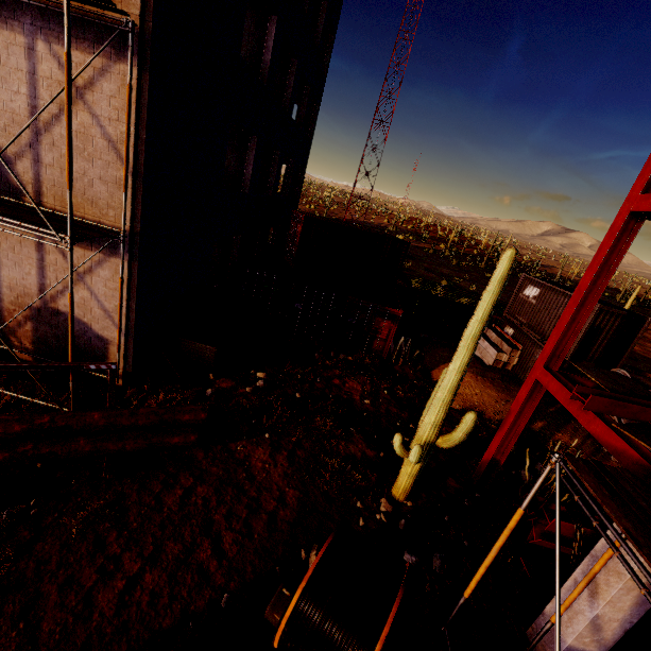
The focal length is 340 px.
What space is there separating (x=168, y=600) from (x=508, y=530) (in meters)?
5.35

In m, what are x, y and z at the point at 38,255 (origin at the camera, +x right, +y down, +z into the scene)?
(-7.10, -1.72, 8.49)

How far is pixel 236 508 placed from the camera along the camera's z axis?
705 centimetres

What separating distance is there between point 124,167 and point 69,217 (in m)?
1.79

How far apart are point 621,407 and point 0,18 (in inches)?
563

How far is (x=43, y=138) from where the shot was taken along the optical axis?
7.56m

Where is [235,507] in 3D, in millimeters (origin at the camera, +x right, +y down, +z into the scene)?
(-1887, 3816, 7067)

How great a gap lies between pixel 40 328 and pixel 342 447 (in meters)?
8.78

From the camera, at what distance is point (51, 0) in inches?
255

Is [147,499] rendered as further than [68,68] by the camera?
Yes

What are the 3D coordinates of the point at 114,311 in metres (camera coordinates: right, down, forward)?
(-5.44, -0.34, 8.78)

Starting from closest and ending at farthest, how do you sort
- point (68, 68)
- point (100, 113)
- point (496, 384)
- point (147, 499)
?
1. point (68, 68)
2. point (147, 499)
3. point (100, 113)
4. point (496, 384)

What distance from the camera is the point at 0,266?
8.70 metres

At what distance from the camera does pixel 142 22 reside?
6722 mm

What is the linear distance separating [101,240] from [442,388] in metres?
8.61

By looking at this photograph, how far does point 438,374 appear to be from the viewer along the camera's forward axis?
15.9 meters

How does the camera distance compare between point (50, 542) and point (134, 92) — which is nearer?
point (50, 542)

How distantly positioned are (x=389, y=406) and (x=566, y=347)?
19.4 feet

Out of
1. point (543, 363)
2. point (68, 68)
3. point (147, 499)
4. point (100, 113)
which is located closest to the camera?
point (68, 68)

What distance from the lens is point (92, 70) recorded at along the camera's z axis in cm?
701

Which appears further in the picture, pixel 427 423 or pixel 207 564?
pixel 427 423

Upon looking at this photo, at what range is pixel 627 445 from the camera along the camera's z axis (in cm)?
549

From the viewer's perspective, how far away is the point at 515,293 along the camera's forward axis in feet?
64.7
